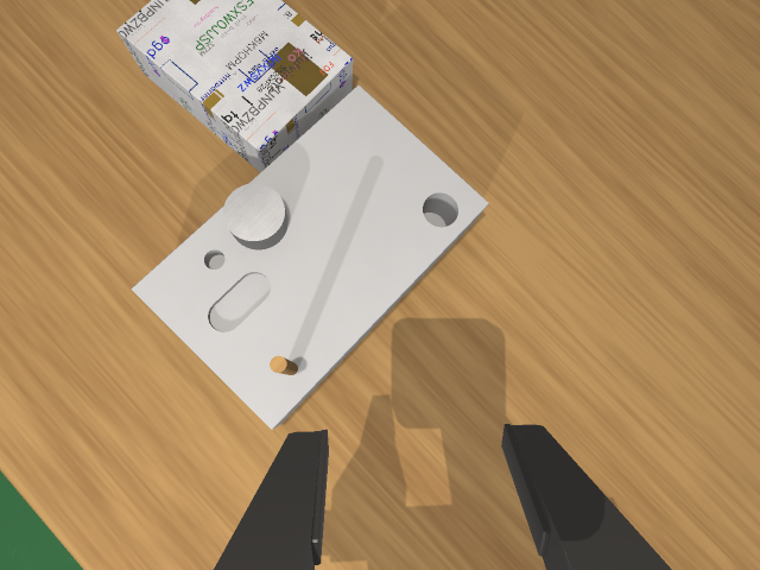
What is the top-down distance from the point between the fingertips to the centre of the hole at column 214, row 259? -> 12.9 centimetres
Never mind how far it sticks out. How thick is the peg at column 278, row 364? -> 0.8 centimetres
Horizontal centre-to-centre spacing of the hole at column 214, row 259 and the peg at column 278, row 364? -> 8.3 centimetres
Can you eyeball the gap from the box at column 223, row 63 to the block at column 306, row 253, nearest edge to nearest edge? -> 1.2 centimetres
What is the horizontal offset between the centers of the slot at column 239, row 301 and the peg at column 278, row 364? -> 5.2 centimetres
